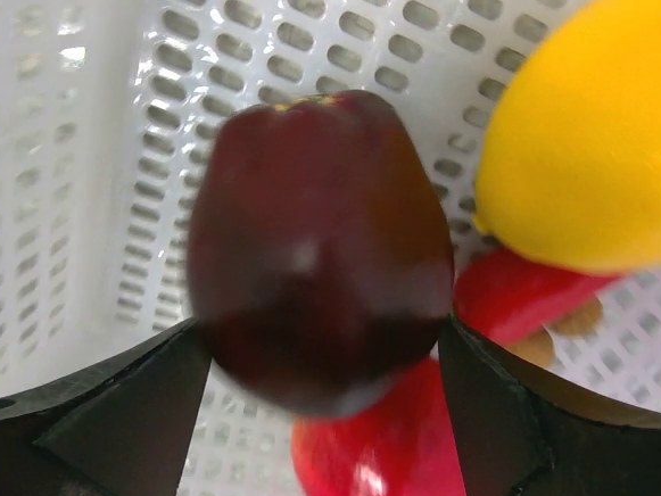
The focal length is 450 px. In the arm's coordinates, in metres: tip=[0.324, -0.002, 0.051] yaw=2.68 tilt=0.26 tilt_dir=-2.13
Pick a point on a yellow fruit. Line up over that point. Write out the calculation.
Yellow fruit: at (592, 135)
Spot straight below the gripper: (322, 325)
Error right in the image ≈ 0.062 m
Error up in the image ≈ 0.069 m
Image right, in the arm's axes = (cos(yaw), sin(yaw)) = (cos(2.68), sin(2.68)) = (-0.895, 0.445)
Image up, in the arm's axes = (-sin(yaw), cos(yaw)) = (-0.445, -0.895)
Move = error right × image right + error up × image up = 0.062 × (-0.895, 0.445) + 0.069 × (-0.445, -0.895) = (-0.086, -0.034) m
Target = tip + move = (0.324, -0.002) + (-0.086, -0.034) = (0.238, -0.036) m
Distance to move = √((-0.086)² + (-0.034)²) = 0.092 m
Already lined up (within 0.02 m)? 0.092 ≥ 0.02, so no
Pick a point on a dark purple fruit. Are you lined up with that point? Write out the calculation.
Dark purple fruit: at (319, 249)
Spot straight below the gripper: (322, 325)
Error right in the image ≈ 0.001 m
Error up in the image ≈ 0.045 m
Image right, in the arm's axes = (cos(yaw), sin(yaw)) = (cos(2.68), sin(2.68)) = (-0.895, 0.445)
Image up, in the arm's axes = (-sin(yaw), cos(yaw)) = (-0.445, -0.895)
Move = error right × image right + error up × image up = 0.001 × (-0.895, 0.445) + 0.045 × (-0.445, -0.895) = (-0.021, -0.040) m
Target = tip + move = (0.324, -0.002) + (-0.021, -0.040) = (0.303, -0.042) m
Distance to move = √((-0.021)² + (-0.040)²) = 0.045 m
Lined up (within 0.02 m)? 0.045 ≥ 0.02, so no
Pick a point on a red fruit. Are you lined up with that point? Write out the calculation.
Red fruit: at (376, 482)
Spot straight below the gripper: (322, 325)
Error right in the image ≈ 0.017 m
Error up in the image ≈ -0.038 m
Image right, in the arm's axes = (cos(yaw), sin(yaw)) = (cos(2.68), sin(2.68)) = (-0.895, 0.445)
Image up, in the arm's axes = (-sin(yaw), cos(yaw)) = (-0.445, -0.895)
Move = error right × image right + error up × image up = 0.017 × (-0.895, 0.445) + (-0.038) × (-0.445, -0.895) = (0.002, 0.042) m
Target = tip + move = (0.324, -0.002) + (0.002, 0.042) = (0.326, 0.040) m
Distance to move = √(0.002² + 0.042²) = 0.042 m
Lined up (within 0.02 m)? 0.042 ≥ 0.02, so no
